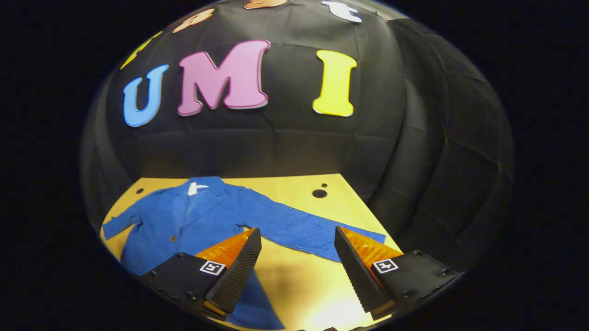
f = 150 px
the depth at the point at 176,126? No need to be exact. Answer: 0.45 m
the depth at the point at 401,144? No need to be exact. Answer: 0.57 m
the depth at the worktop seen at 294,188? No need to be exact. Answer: 0.57 m
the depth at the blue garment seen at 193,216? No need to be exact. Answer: 0.36 m
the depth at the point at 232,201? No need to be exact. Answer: 0.46 m
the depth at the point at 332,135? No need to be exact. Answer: 0.57 m
